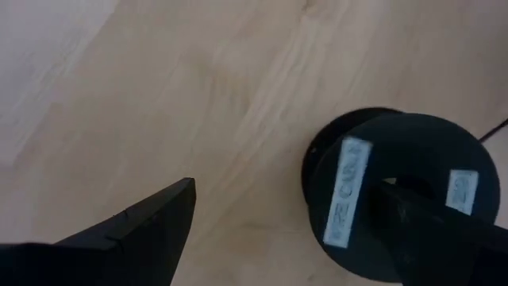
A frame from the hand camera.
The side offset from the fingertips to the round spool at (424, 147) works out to 2.0 in right.
